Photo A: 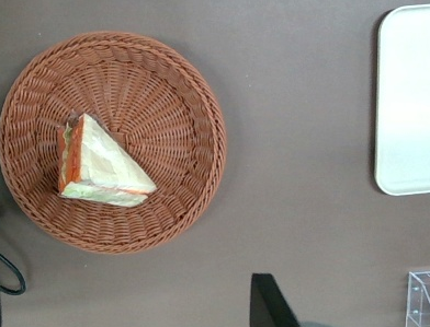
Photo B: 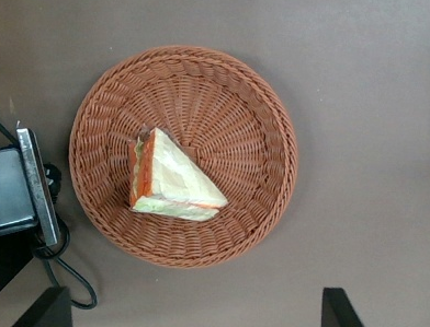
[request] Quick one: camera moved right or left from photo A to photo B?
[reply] left
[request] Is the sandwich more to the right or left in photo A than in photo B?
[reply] left
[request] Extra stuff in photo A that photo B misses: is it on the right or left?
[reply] right
